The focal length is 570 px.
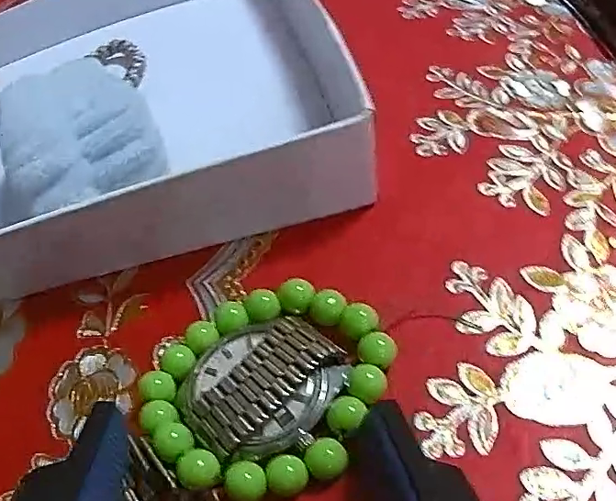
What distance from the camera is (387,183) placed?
183 millimetres

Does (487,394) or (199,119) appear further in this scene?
(199,119)

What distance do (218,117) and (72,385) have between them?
12.0 cm

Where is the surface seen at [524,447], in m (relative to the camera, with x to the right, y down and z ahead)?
(0.052, 0.045, 0.120)

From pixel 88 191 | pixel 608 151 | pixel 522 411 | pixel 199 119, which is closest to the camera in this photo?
pixel 522 411

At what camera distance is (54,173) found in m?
0.15

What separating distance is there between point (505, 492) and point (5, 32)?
1.125 ft

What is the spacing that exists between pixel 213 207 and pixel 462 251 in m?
0.07

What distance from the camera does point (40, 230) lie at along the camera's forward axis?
150 mm

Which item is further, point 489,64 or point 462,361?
point 489,64

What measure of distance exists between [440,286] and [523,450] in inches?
2.02

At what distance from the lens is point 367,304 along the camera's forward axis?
15.4cm

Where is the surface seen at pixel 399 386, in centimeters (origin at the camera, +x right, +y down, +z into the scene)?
(2.3, 3.3, 13.6)

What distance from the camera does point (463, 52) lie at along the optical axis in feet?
0.76

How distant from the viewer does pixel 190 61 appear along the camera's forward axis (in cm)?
25.5

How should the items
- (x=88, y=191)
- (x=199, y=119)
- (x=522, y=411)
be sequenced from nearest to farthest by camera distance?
1. (x=522, y=411)
2. (x=88, y=191)
3. (x=199, y=119)

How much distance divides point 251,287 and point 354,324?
37 millimetres

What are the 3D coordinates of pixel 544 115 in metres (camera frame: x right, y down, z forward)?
(0.090, -0.051, 0.196)

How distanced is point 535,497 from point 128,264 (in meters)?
0.13

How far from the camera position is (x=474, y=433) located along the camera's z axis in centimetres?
12.5

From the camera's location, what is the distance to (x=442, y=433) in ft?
0.41

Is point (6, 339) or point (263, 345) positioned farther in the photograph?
point (6, 339)

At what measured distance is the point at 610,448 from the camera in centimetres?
11.6
